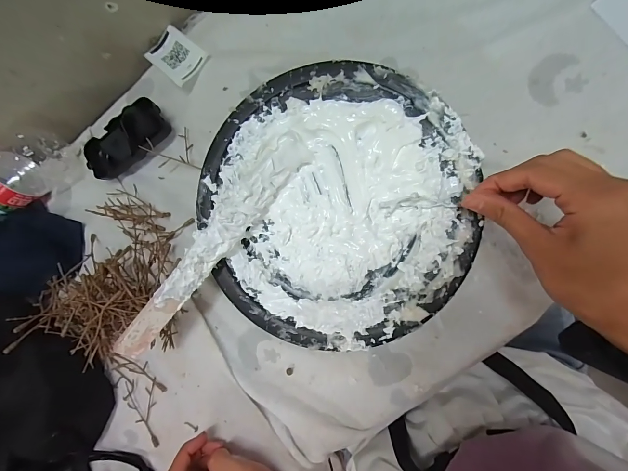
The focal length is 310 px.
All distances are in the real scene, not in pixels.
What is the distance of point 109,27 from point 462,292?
1.558ft

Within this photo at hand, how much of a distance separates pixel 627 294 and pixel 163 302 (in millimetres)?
351

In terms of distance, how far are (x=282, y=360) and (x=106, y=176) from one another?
302mm

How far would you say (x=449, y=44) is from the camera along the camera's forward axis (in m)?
0.331

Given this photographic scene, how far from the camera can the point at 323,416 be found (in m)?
0.336

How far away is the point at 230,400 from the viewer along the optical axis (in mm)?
344

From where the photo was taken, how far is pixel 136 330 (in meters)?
0.286

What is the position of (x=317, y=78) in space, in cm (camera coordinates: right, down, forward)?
(0.3, -15.0, 29.5)

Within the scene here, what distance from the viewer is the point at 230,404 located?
13.61 inches

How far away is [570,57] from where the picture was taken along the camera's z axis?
0.309 m

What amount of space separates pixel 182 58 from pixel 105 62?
0.092 metres

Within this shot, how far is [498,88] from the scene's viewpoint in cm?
32.1

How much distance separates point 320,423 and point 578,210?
0.306 m

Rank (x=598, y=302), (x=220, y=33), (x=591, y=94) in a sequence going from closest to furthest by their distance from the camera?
(x=598, y=302), (x=591, y=94), (x=220, y=33)

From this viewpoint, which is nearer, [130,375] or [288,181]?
[288,181]

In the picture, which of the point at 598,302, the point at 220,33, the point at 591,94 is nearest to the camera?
the point at 598,302

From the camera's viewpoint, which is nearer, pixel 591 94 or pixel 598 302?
pixel 598 302

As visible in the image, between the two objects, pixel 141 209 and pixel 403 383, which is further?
pixel 141 209

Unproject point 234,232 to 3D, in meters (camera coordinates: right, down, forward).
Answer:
(-0.077, -0.003, 0.298)

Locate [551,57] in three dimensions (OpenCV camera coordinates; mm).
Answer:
(241, -181, 312)

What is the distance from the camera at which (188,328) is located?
14.23 inches

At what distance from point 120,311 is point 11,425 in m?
0.177

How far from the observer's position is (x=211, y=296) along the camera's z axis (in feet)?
1.197
